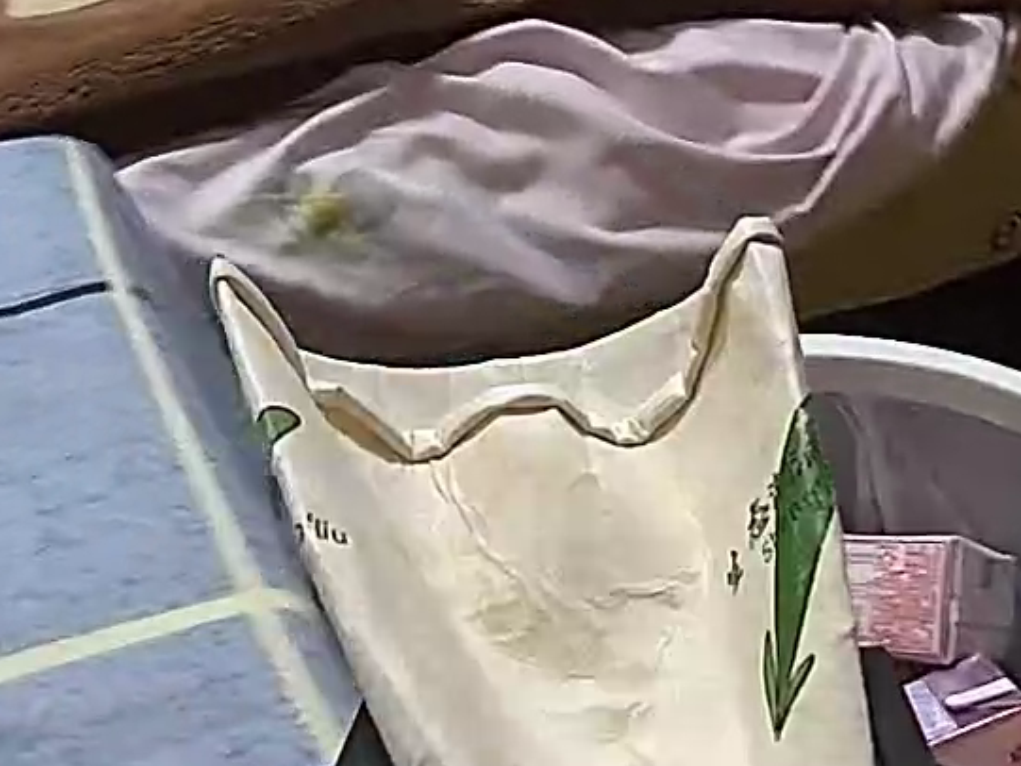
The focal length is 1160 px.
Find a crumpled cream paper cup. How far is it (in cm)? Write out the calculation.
Pixel: (601, 568)
Endpoints: (351, 666), (845, 564)
Apparent size = √((845 - 351)² + (666 - 564)²) = 504 px
Real size ≈ 4.7 cm
Distance from the camera = focal length × real size / apparent size = 1160 × 4.7 / 504 = 10.8 cm
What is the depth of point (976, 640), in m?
0.314
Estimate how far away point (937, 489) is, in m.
0.368
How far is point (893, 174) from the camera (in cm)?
75.1
